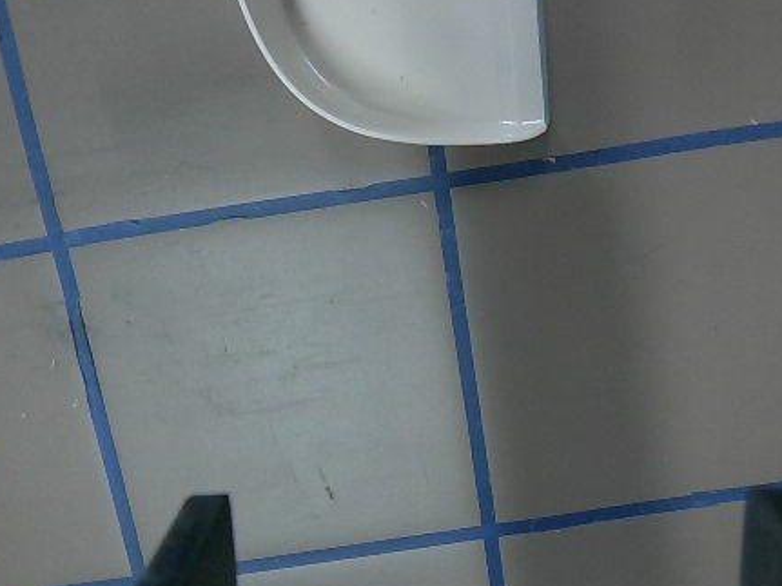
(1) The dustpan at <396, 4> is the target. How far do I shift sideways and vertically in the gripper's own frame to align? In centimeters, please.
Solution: 3.7 cm to the left and 13.2 cm up
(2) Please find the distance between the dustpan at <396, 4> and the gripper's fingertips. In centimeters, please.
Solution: 38.7 cm
